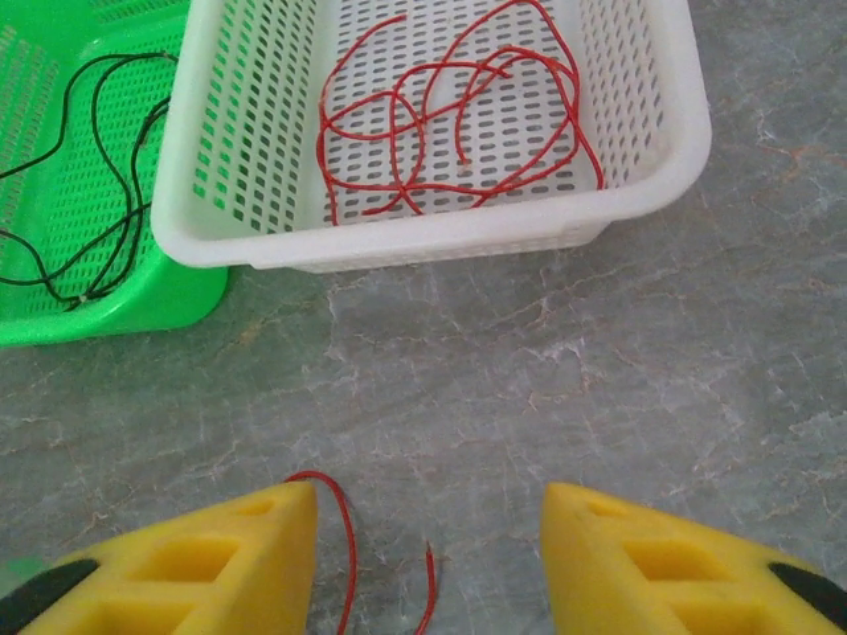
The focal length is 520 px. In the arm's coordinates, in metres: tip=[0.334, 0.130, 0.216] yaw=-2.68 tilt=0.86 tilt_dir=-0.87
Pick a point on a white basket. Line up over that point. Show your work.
White basket: pixel (437, 238)
Going straight down, the gripper lands at: (530, 512)
Gap right in the image: about -0.021 m
Gap up in the image: about 0.108 m
Image right, in the arm's axes = (cos(yaw), sin(yaw)) = (cos(-2.68), sin(-2.68)) = (-0.895, -0.445)
Image up, in the arm's axes = (-sin(yaw), cos(yaw)) = (0.445, -0.895)
Move = gap right * image right + gap up * image up = -0.021 * (-0.895, -0.445) + 0.108 * (0.445, -0.895) = (0.067, -0.087) m
Target = tip + move = (0.334, 0.130) + (0.067, -0.087) = (0.401, 0.043) m
Distance to move = sqrt(0.067^2 + (-0.087)^2) = 0.110 m
Lined up before moving (within 0.02 m)? 0.110 >= 0.02, so no
